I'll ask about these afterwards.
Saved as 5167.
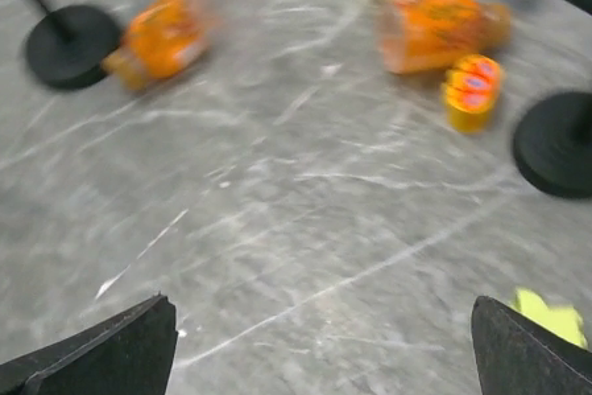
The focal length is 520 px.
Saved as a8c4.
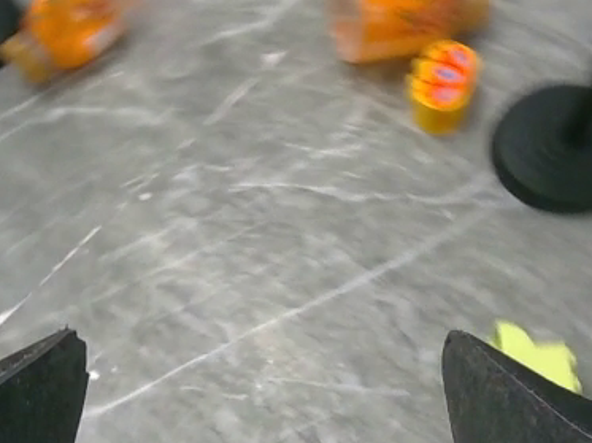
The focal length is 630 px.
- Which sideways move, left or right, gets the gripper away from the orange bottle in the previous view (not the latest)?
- Left
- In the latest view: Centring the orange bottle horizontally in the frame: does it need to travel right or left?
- Left
